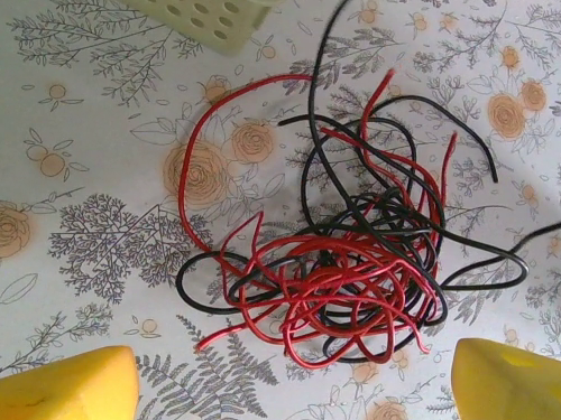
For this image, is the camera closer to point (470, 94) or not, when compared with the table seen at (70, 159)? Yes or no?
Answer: no
